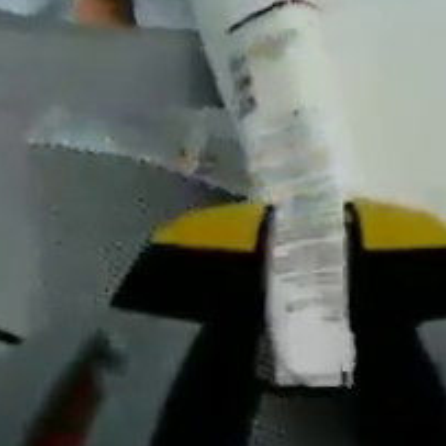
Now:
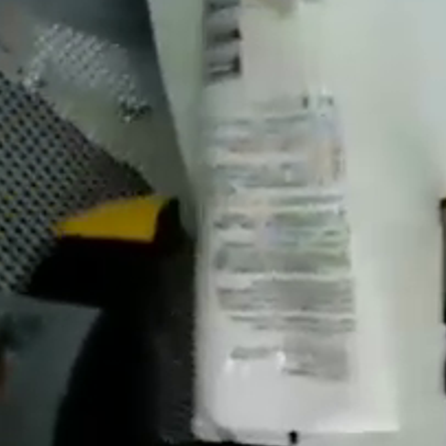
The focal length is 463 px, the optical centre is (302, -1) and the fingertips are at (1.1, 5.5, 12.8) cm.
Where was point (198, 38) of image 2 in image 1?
[233, 88]
